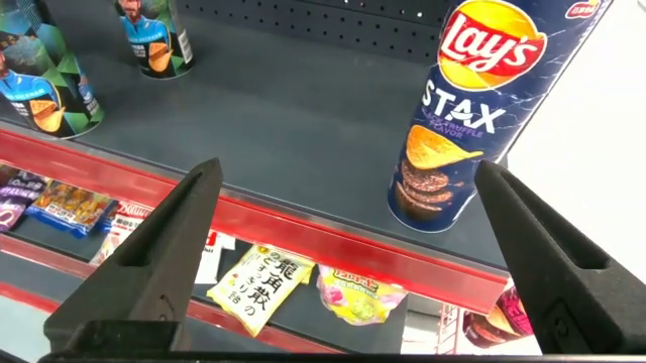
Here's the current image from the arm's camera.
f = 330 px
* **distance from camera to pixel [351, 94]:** 40.6 cm
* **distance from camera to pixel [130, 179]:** 31.5 cm
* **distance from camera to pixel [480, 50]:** 15.8 cm
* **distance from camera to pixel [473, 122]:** 18.5 cm
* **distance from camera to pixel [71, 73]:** 29.7 cm
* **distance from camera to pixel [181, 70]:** 40.7 cm
